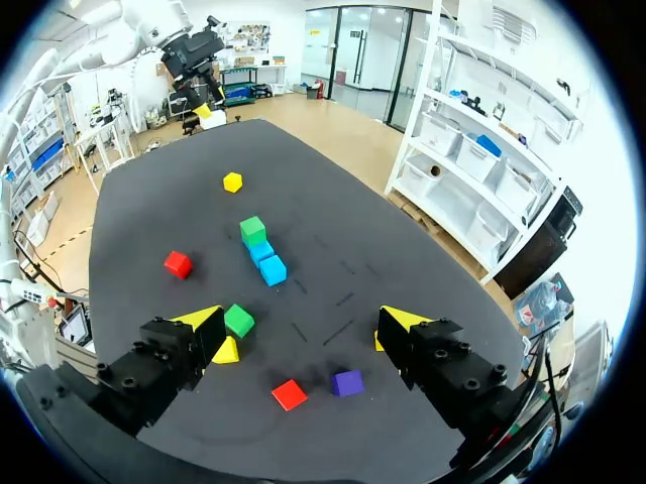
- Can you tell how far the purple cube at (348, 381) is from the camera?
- Around 20.5 cm.
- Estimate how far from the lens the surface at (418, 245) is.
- Around 39.9 cm.
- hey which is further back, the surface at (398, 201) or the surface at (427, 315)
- The surface at (398, 201).
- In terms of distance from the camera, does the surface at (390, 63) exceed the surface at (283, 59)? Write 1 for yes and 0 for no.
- 0
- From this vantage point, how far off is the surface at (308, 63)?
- Around 316.4 cm.
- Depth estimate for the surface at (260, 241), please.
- Around 32.6 cm.
